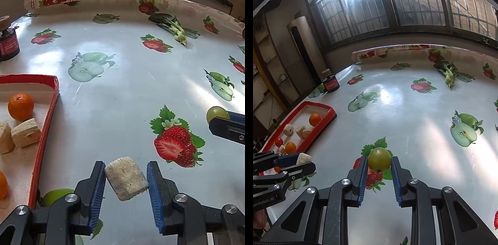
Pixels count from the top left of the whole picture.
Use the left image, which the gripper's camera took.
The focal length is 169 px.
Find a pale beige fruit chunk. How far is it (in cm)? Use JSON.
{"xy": [126, 178], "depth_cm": 10.3}
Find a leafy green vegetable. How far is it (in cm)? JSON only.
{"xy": [174, 25], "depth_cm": 41.7}
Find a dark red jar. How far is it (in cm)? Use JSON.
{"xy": [6, 44], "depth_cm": 25.2}
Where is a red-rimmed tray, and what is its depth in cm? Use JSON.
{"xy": [46, 118], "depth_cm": 17.2}
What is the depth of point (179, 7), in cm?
49.4
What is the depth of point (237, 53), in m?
0.455
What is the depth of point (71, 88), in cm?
24.5
